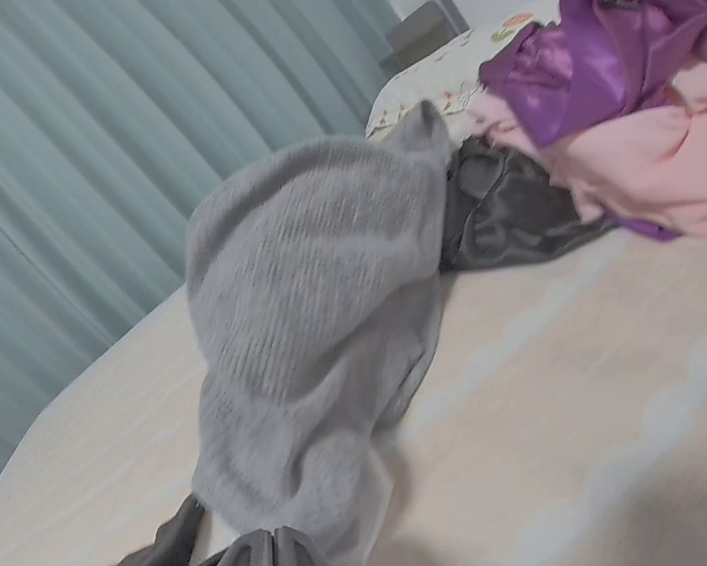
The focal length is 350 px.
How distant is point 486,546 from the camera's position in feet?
0.30

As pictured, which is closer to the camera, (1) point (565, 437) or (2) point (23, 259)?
(1) point (565, 437)

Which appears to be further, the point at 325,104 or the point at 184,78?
the point at 325,104

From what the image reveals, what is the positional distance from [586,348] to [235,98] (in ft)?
4.32

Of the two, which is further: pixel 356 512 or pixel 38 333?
pixel 38 333

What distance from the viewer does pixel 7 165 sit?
912 millimetres

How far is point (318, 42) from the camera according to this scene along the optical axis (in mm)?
1213

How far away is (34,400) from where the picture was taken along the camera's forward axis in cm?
115.5

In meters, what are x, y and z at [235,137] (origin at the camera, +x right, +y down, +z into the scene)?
(-0.394, -0.535, 1.188)

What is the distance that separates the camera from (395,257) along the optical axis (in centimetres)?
18.0

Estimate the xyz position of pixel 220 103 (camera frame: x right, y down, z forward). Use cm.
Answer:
(-43.1, -65.0, 114.0)

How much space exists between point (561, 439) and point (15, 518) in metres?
0.64

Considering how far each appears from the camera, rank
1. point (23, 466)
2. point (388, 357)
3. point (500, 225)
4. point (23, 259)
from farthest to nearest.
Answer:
1. point (23, 259)
2. point (23, 466)
3. point (500, 225)
4. point (388, 357)

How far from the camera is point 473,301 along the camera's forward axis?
19.9 centimetres

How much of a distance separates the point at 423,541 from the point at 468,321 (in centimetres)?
11.5

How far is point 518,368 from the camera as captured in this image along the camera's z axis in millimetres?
147

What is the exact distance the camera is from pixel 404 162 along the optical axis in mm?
215

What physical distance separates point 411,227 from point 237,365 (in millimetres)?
127

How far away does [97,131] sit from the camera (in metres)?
1.02

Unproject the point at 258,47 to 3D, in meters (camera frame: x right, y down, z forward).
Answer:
(-0.286, -0.846, 1.126)

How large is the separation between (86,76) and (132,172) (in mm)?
407

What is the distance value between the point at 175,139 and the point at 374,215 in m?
1.22

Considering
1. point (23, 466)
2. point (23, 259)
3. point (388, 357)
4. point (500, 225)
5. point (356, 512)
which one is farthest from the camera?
point (23, 259)
